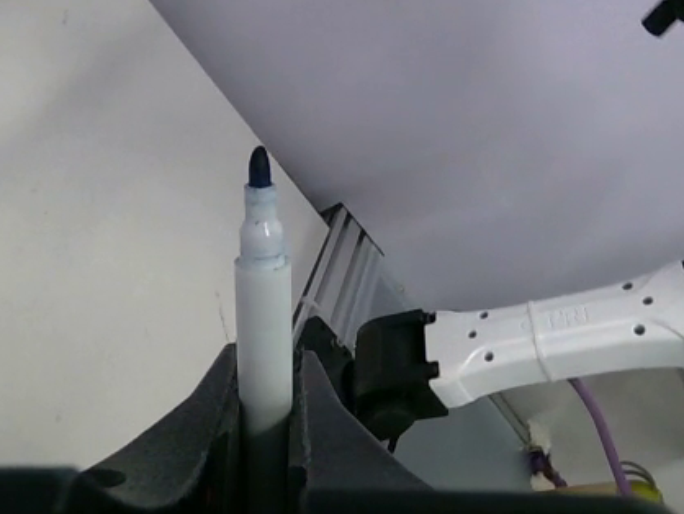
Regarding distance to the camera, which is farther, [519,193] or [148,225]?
[519,193]

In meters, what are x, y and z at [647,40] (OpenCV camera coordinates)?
(0.278, -0.197, 0.608)

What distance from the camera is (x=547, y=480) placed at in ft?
3.154

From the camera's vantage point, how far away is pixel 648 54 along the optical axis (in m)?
0.615

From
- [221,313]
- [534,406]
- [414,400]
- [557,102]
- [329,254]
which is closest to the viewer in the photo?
[414,400]

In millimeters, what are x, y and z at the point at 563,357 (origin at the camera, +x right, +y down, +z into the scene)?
(151, 69, 445)

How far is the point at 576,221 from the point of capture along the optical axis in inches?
29.13

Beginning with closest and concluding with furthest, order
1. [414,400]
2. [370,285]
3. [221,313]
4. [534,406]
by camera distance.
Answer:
[414,400]
[221,313]
[370,285]
[534,406]

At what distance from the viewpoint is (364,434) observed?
94mm

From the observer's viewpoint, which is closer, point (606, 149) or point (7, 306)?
point (7, 306)

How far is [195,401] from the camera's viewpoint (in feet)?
0.338

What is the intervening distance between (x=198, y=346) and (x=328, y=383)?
0.419 metres

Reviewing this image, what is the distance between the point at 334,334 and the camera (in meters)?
0.662

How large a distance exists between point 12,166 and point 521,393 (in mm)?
824

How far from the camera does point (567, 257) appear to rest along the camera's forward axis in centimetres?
77.3

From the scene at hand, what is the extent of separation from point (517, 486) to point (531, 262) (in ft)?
1.144

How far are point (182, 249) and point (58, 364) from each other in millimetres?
164

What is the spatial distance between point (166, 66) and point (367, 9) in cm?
20.6

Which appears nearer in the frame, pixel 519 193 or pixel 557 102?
pixel 557 102

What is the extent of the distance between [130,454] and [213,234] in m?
0.512

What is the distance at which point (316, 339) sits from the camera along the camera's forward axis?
25.02 inches

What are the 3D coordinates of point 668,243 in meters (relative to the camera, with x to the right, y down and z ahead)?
(0.361, -0.015, 0.732)

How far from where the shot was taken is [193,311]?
52.7 centimetres
